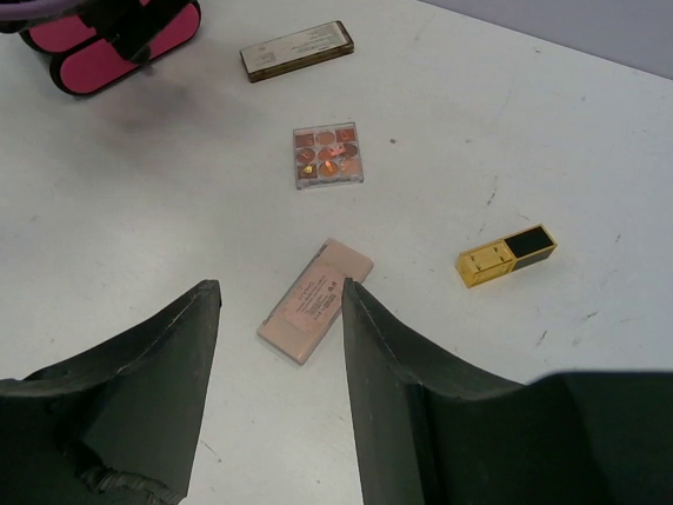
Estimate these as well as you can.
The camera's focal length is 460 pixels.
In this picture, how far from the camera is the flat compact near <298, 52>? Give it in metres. Roughly 0.538 meters
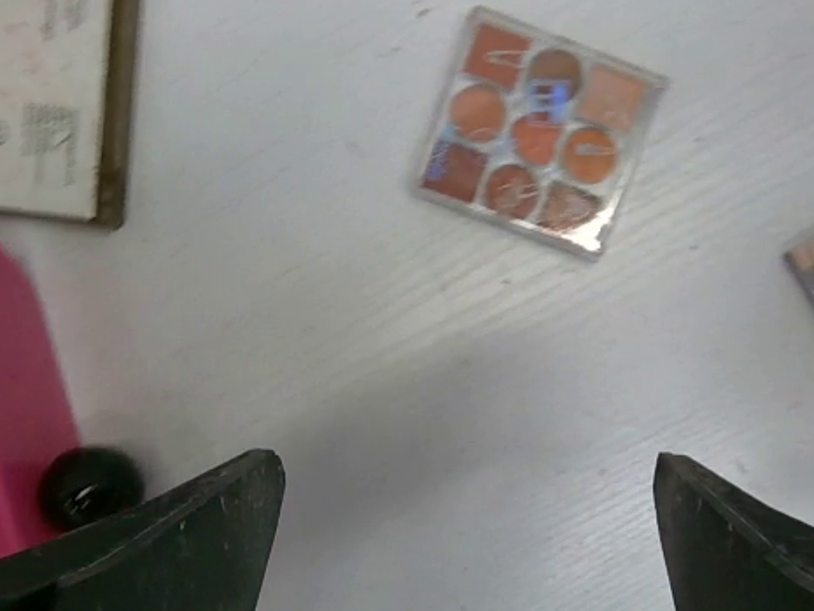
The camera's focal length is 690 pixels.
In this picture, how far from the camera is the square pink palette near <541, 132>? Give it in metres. Roughly 0.236 meters
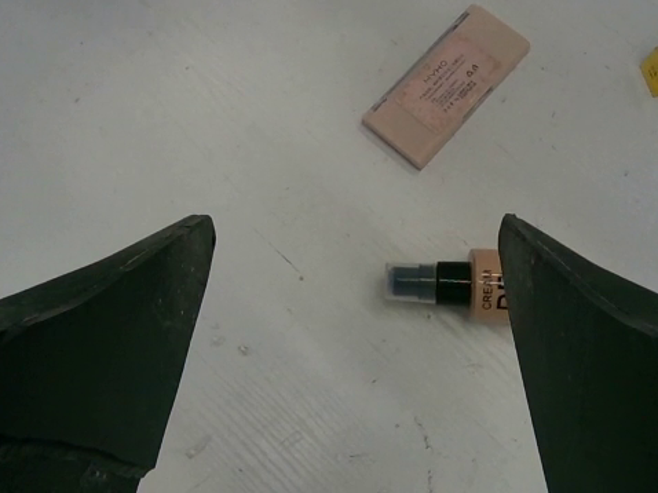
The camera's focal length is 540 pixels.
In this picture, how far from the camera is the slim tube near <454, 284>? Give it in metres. Roughly 0.268 meters
